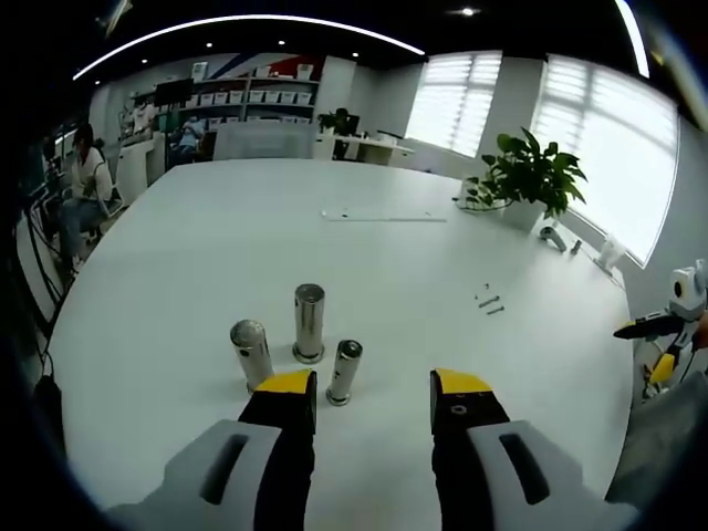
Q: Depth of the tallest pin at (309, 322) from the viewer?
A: From the lens, the tallest pin at (309, 322) is about 0.149 meters away.
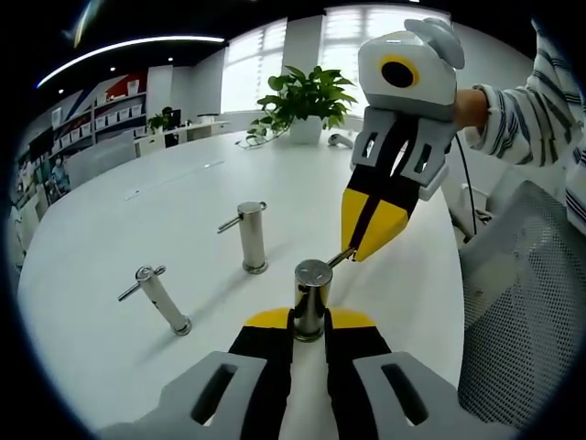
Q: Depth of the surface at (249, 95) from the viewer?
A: From the lens, the surface at (249, 95) is about 2.790 meters away.
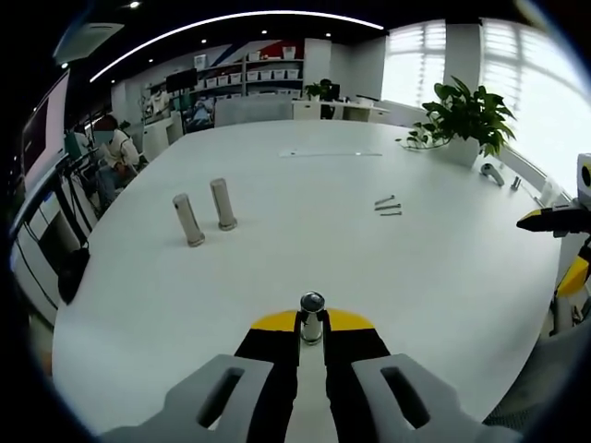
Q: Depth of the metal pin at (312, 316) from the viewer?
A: From the lens, the metal pin at (312, 316) is about 0.107 meters away.
